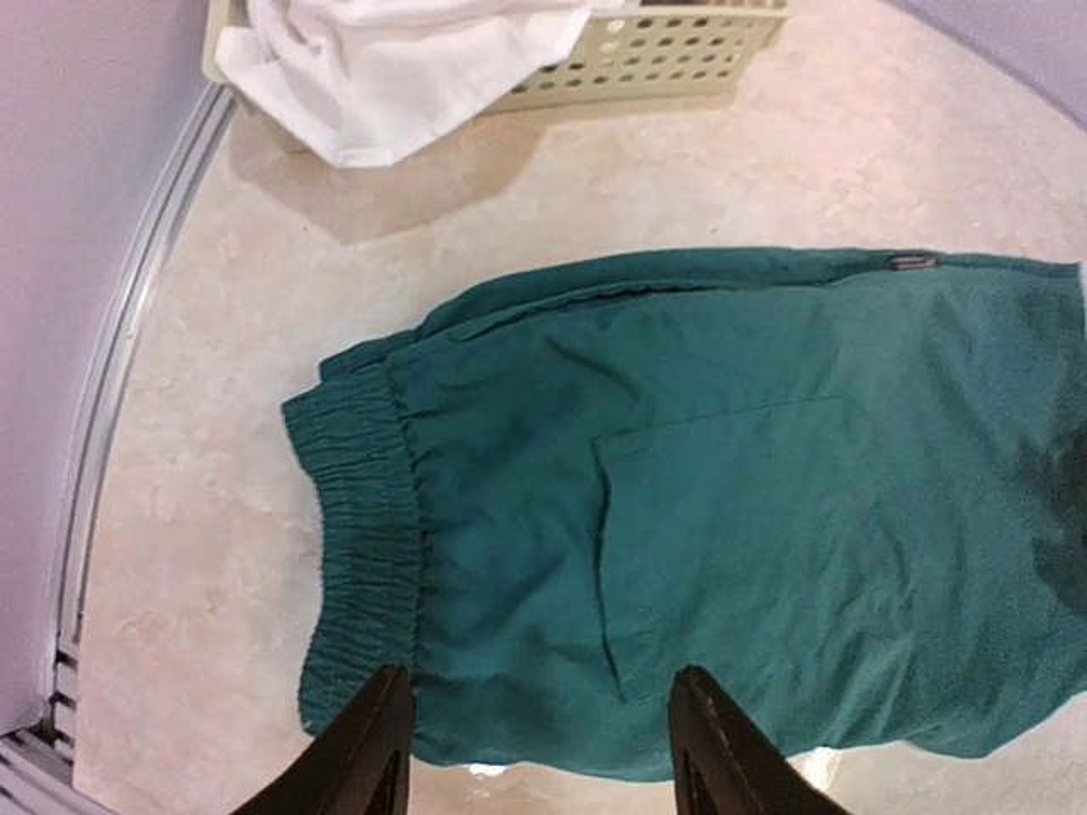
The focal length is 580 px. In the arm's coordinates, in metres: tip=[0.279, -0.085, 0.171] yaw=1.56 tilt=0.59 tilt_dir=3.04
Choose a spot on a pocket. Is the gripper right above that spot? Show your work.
Pocket: pixel (680, 527)
Spot straight below the gripper: (517, 573)
Gap right in the image ≈ 0.073 m
Gap up in the image ≈ 0.020 m
Image right, in the arm's axes = (cos(yaw), sin(yaw)) = (cos(1.56), sin(1.56)) = (0.011, 1.000)
Image up, in the arm's axes = (-sin(yaw), cos(yaw)) = (-1.000, 0.011)
Move = gap right × image right + gap up × image up = 0.073 × (0.011, 1.000) + 0.020 × (-1.000, 0.011) = (-0.019, 0.073) m
New position = tip + move = (0.279, -0.085) + (-0.019, 0.073) = (0.260, -0.012) m
Distance to move = √((-0.019)² + 0.073²) = 0.075 m
Lined up (within 0.02 m)? 0.075 ≥ 0.02, so no
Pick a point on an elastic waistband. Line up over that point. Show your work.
Elastic waistband: pixel (355, 544)
Spot straight below the gripper: (517, 573)
Gap right in the image ≈ -0.071 m
Gap up in the image ≈ 0.011 m
Image right, in the arm's axes = (cos(yaw), sin(yaw)) = (cos(1.56), sin(1.56)) = (0.011, 1.000)
Image up, in the arm's axes = (-sin(yaw), cos(yaw)) = (-1.000, 0.011)
Move = gap right × image right + gap up × image up = -0.071 × (0.011, 1.000) + 0.011 × (-1.000, 0.011) = (-0.012, -0.071) m
New position = tip + move = (0.279, -0.085) + (-0.012, -0.071) = (0.267, -0.156) m
Distance to move = √((-0.012)² + (-0.071)²) = 0.072 m
Lined up before moving (within 0.02 m)? 0.072 ≥ 0.02, so no
